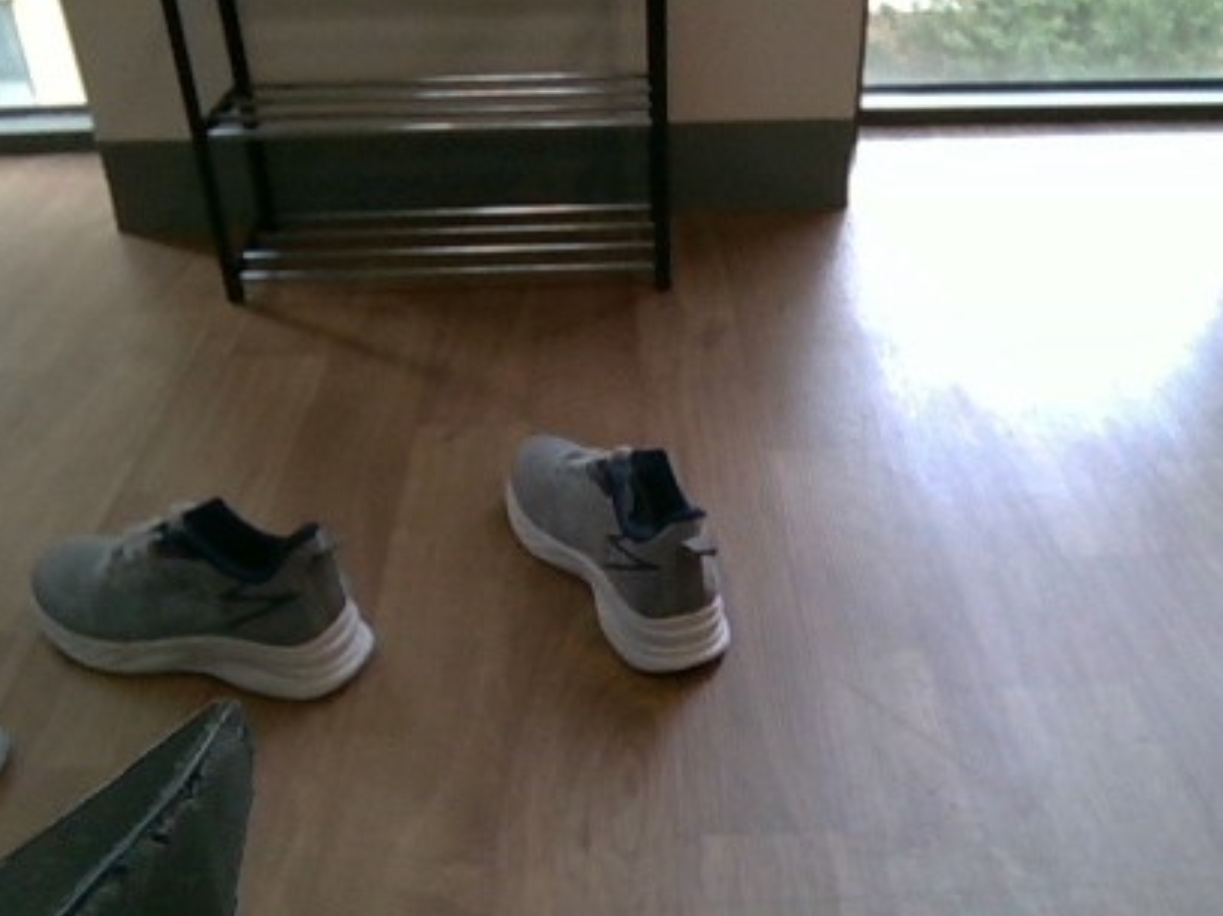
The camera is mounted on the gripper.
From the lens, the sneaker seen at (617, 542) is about 0.796 metres away.
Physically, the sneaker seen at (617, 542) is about 0.199 metres in length.
